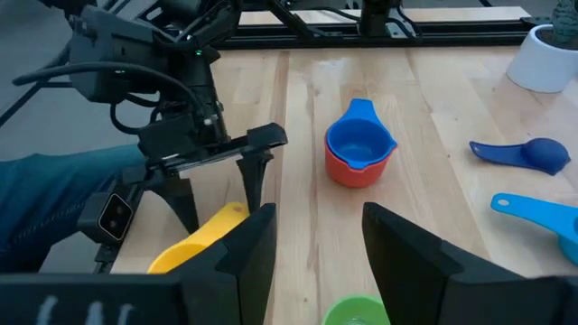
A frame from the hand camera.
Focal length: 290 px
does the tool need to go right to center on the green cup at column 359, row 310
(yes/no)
yes
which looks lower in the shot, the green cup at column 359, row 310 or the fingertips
the green cup at column 359, row 310
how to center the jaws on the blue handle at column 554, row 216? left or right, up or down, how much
right 0.271 m and down 0.104 m
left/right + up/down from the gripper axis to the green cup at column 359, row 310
right 0.053 m and down 0.161 m
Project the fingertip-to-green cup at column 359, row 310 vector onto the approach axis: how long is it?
0.104 m
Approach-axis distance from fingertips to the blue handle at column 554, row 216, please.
0.173 m
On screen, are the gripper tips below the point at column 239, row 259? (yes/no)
no
